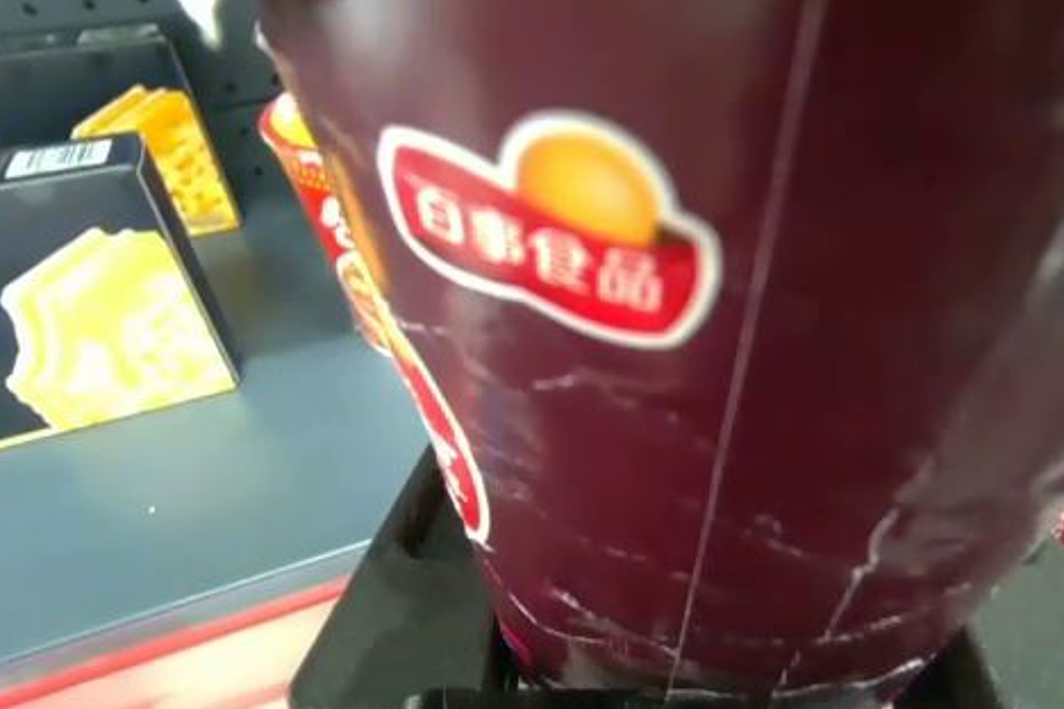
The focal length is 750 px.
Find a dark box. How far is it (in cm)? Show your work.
Location: (57, 319)
Edge pixels: (1, 152), (69, 428)
Size in pixels = √((69 − 1)² + (428 − 152)²) = 284 px
Actual size ≈ 10.7 cm
Distance = focal length × actual size ÷ size in pixels = 750 × 10.7 ÷ 284 = 28.3 cm
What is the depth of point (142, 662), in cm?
23.3
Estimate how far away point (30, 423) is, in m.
0.287
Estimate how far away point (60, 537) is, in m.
0.261
